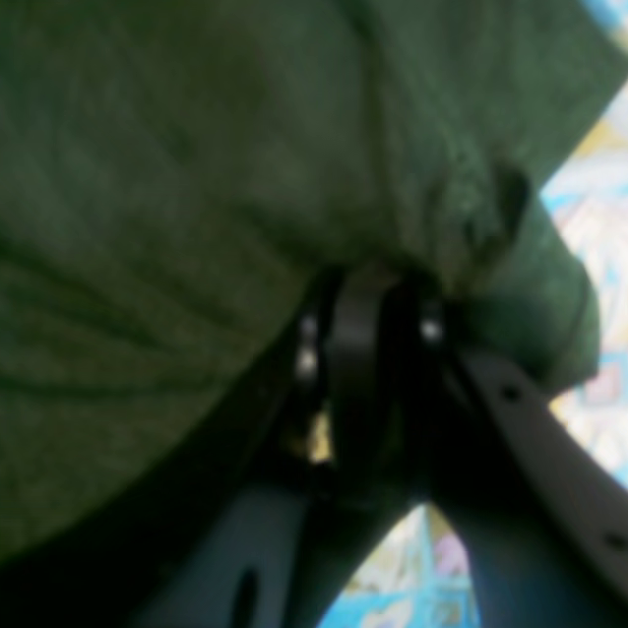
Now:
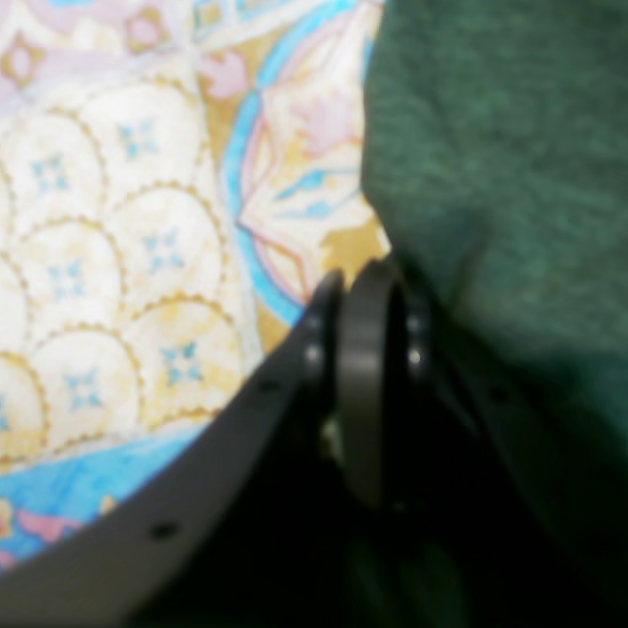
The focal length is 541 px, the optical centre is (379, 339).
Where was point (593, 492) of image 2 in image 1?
on the gripper
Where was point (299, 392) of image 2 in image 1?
on the gripper
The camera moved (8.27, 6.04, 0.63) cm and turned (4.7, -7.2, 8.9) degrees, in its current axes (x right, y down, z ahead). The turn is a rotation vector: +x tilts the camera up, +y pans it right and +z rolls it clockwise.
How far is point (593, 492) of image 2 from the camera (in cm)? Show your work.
In image 1: it moves with the camera, so can't triangulate
Estimated depth ≈ 6.4 cm
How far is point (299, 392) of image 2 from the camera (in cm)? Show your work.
In image 1: it moves with the camera, so can't triangulate
Estimated depth ≈ 8.6 cm
